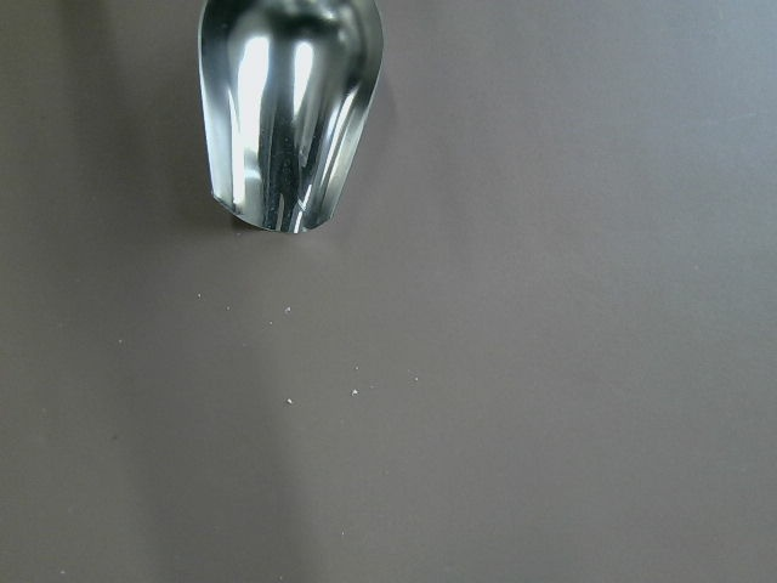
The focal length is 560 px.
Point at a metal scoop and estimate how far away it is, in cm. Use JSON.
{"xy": [289, 67], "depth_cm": 30.4}
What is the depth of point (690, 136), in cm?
33.5
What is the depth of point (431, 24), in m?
0.328
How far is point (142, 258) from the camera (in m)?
0.329
